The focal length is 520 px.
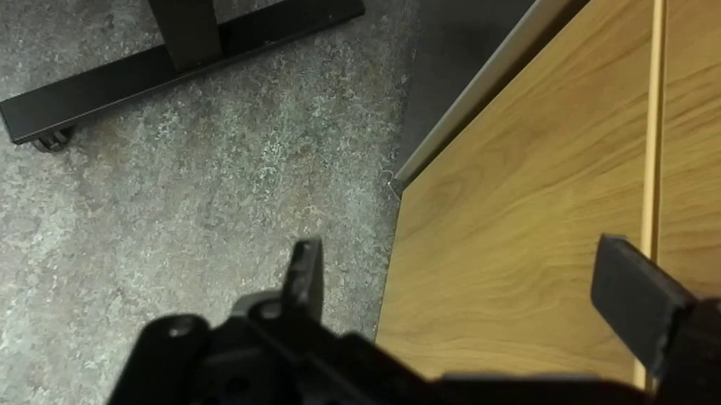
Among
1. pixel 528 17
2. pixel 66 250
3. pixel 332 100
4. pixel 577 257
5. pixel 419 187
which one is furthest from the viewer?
pixel 332 100

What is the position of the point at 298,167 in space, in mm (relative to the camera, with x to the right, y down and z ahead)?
(-110, -62, 910)

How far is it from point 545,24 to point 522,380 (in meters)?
0.344

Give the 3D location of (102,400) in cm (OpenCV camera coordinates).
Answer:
(-38.9, 29.8, 78.5)

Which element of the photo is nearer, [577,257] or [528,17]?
[577,257]

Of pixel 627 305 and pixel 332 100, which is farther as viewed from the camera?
pixel 332 100

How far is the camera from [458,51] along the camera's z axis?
569 mm

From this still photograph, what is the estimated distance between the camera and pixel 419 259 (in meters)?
0.618

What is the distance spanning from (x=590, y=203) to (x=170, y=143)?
0.758 meters

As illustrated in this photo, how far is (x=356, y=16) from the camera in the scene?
38.79 inches

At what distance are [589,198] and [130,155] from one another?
78.2 centimetres

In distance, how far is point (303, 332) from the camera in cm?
10.8

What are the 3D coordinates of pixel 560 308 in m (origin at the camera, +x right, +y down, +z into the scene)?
(0.110, 0.059, 0.290)

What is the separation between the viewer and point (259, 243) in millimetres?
870

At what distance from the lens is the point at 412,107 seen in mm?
782

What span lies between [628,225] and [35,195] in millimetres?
878

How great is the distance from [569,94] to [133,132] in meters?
0.756

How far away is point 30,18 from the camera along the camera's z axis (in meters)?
0.898

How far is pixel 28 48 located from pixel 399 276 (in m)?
0.746

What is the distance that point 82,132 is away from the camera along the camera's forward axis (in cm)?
86.6

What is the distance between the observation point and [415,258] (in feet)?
2.106

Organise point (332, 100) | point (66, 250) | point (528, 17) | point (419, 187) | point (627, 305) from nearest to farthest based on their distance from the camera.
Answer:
point (627, 305) → point (528, 17) → point (419, 187) → point (66, 250) → point (332, 100)

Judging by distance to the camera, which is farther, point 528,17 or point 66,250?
point 66,250
